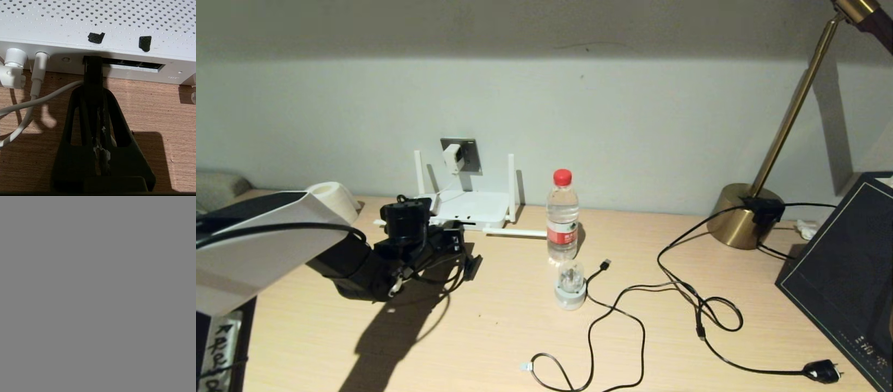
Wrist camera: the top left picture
how much deeper in the frame is the spot at (62, 83) than the spot at (79, 51)
Report lengths in m.
around 0.024 m

Between the spot at (126, 170) and the spot at (4, 115), what's closest to the camera?
the spot at (126, 170)

Estimate the camera's range to the spot at (58, 107). Report lengths in m.
around 0.124 m

Determine whether the spot at (14, 73) is positioned at a distance of less than 0.2 m from the camera. (Y/N)
Y

Can you tell how far the spot at (54, 122) is from the camera, in m?
around 0.119 m

Estimate the real-world distance between the spot at (58, 107) and the spot at (54, 122). Report lengths in m.
around 0.011 m

